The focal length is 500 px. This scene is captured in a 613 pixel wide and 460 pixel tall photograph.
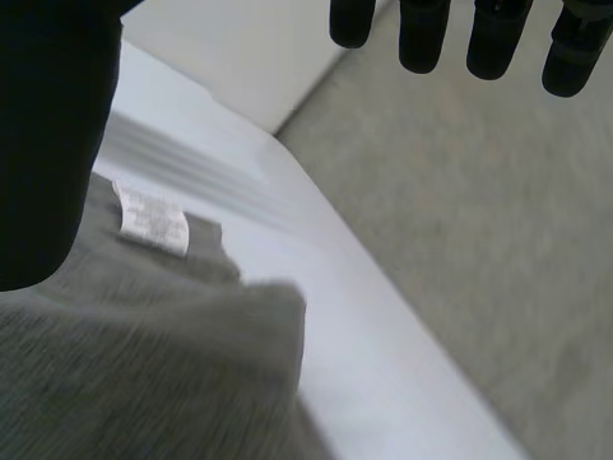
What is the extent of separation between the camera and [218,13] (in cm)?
71.8

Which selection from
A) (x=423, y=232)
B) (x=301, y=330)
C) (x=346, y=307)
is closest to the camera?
(x=301, y=330)

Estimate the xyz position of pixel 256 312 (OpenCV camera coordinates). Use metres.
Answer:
(-0.034, 0.058, 0.353)

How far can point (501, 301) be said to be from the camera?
1.963ft

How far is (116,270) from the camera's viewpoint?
0.291 m

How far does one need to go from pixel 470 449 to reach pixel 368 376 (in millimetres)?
130

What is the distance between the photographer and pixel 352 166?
31.35 inches

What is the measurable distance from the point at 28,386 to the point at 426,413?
0.337 meters

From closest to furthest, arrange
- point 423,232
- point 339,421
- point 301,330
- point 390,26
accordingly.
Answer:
point 339,421 < point 301,330 < point 423,232 < point 390,26

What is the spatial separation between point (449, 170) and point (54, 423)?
1.959 feet

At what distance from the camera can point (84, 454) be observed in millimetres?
191

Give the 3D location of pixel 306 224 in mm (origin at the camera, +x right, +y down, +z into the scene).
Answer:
(1, -6, 624)

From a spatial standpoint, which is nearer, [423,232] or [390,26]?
[423,232]

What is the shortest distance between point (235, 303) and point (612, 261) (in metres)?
0.431

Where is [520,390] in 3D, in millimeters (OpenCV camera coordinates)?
(246, 185, 558)

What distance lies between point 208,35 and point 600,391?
0.672 m

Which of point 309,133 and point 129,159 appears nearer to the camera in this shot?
point 129,159

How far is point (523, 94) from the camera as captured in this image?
64.9 centimetres

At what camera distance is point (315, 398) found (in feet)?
1.079

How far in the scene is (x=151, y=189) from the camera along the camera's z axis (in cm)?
40.2

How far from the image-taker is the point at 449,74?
28.70 inches

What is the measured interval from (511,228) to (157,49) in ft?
1.729

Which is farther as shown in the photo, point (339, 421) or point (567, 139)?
point (567, 139)
